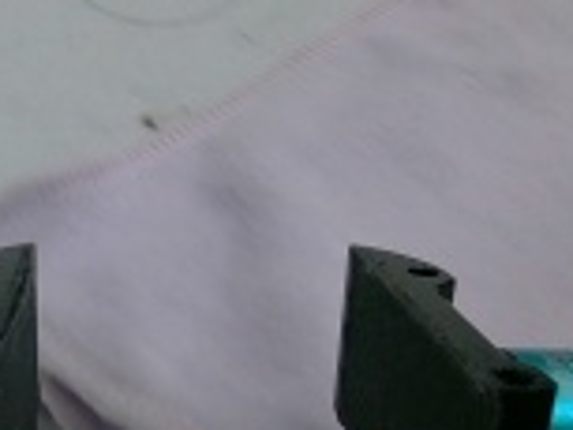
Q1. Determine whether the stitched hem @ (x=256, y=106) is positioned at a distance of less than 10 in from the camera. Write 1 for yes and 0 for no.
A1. 1

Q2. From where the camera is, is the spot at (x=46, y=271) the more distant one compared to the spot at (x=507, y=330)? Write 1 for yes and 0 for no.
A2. 0

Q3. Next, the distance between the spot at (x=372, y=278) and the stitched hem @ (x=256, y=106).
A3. 4.2 in.

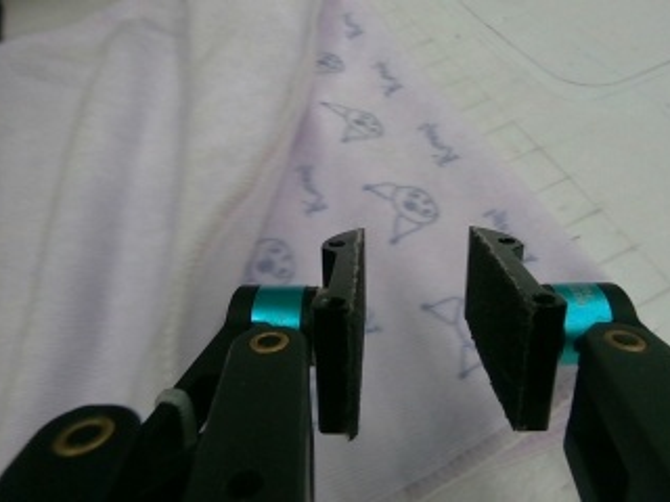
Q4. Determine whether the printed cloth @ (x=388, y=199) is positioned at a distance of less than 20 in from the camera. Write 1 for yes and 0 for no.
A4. 1

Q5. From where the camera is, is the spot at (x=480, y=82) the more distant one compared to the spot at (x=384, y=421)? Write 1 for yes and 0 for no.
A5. 1

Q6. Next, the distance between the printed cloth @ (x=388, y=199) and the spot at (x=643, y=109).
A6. 4.8 in.

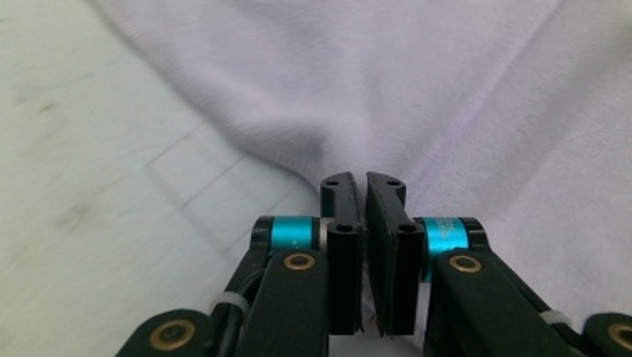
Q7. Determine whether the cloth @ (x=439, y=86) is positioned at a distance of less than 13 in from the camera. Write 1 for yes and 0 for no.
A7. 1

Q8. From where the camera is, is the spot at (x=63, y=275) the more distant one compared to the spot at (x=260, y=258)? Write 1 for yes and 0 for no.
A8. 1

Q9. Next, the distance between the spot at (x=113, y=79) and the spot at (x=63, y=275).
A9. 3.3 in.

